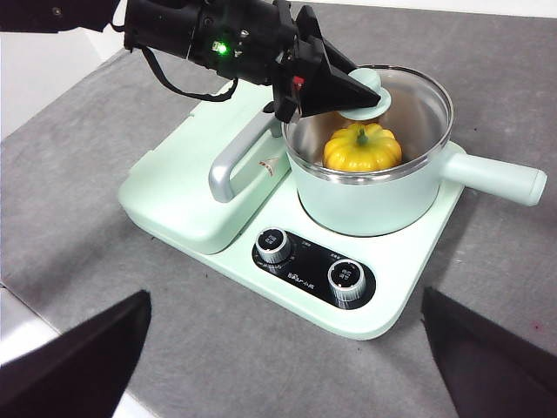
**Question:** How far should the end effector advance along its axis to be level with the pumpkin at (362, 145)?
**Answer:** Approximately 29.4 centimetres.

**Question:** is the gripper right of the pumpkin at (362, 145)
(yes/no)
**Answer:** no

